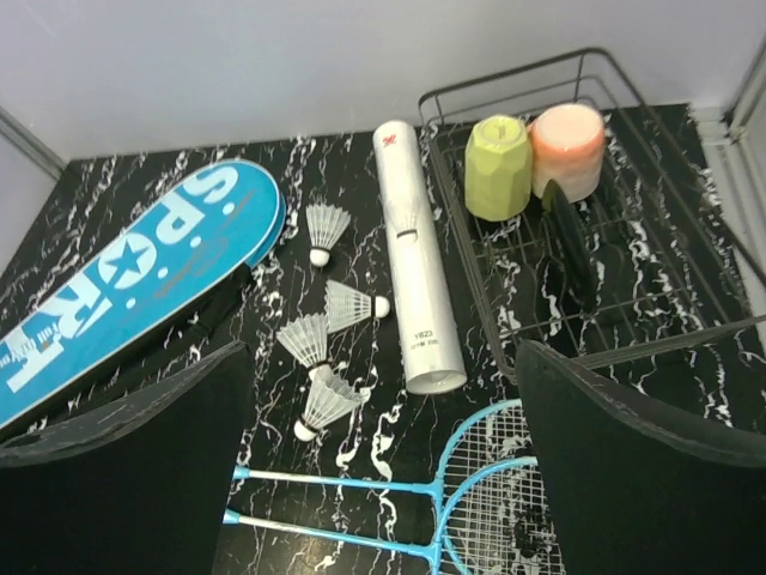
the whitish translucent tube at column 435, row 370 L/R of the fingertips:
Right
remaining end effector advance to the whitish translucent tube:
6.6 inches
